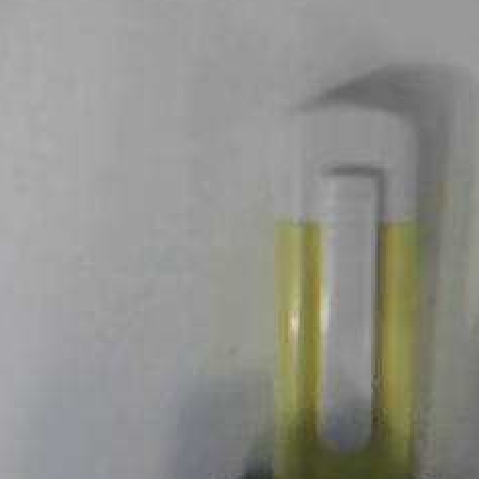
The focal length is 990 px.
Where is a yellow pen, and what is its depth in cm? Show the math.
Location: (346, 216)
Endpoints: (274, 467), (410, 468)
Span in pixels = sqrt((410 - 274)^2 + (468 - 467)^2) = 136 px
True span: about 1.5 cm
Distance from the camera = focal length * true span / span in pixels = 990 * 1.5 / 136 = 10.9 cm
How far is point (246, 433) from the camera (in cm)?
12.0
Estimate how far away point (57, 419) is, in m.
0.12
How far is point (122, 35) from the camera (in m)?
0.11
